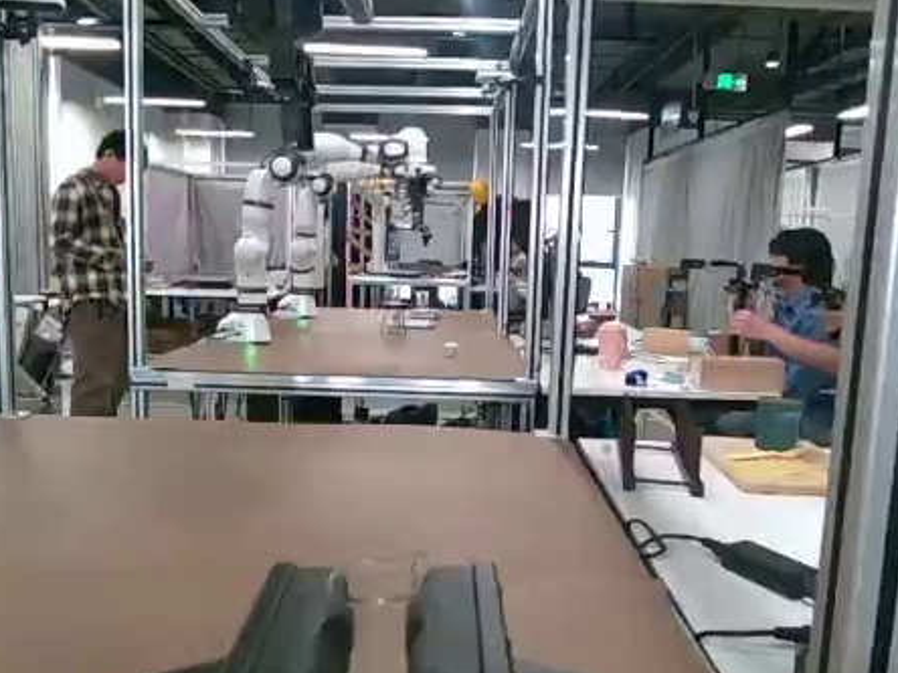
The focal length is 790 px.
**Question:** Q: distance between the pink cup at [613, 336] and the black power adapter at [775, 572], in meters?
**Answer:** 1.881

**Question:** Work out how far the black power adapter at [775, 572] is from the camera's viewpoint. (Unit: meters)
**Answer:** 0.925

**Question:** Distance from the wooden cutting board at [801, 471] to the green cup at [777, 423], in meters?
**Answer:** 0.176

